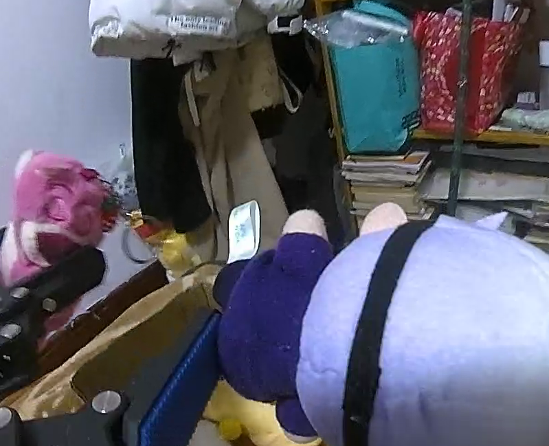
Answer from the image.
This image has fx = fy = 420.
Q: From the camera, how far is the point at (334, 197)?
A: 112.6 centimetres
Q: Check whether the distance from the camera to the point at (344, 184) is below 60 centimetres.
A: No
Q: In this picture, how far from the camera is the box seen at (121, 360)? (Use 'N/A' if it's out of view.)
A: 29.2 centimetres
